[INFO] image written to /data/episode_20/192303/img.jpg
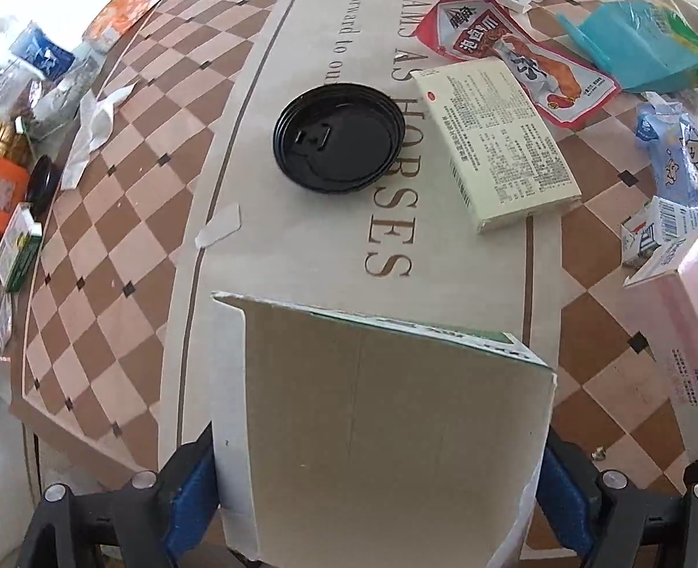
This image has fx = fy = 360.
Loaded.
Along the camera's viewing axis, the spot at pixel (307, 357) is 8.0 cm out.
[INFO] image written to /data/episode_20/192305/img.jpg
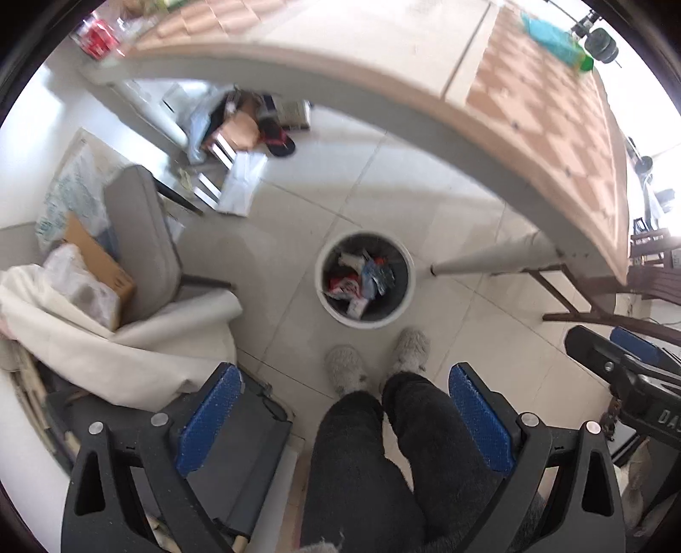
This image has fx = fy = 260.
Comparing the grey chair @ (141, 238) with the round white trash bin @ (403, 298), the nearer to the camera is the grey chair.
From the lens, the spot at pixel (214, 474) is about 38.3 cm away.
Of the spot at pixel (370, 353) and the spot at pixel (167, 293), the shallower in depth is the spot at pixel (167, 293).
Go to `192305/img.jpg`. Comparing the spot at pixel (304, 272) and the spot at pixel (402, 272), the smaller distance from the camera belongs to the spot at pixel (402, 272).
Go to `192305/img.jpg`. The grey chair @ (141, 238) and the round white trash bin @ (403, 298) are 65.9 cm apart.
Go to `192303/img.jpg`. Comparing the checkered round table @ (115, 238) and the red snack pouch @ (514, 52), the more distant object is the checkered round table.
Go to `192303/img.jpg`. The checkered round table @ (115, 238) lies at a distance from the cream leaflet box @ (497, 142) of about 33.7 cm.
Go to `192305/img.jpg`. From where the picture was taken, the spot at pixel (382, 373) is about 88.9 cm away.
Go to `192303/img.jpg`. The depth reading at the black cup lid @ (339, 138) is 24.6 cm.
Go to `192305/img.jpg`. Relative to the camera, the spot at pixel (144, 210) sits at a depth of 45.5 cm.
